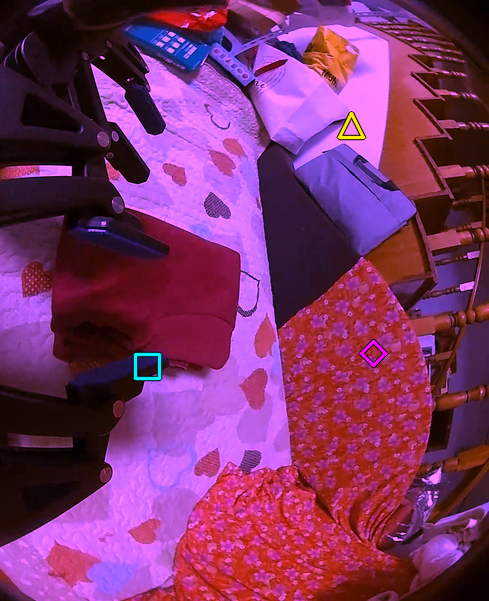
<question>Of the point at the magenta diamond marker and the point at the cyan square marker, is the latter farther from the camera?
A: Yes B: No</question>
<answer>B</answer>
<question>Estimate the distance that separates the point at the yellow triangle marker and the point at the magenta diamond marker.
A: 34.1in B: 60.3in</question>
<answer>A</answer>
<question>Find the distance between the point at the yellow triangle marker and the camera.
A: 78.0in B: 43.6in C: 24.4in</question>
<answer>C</answer>
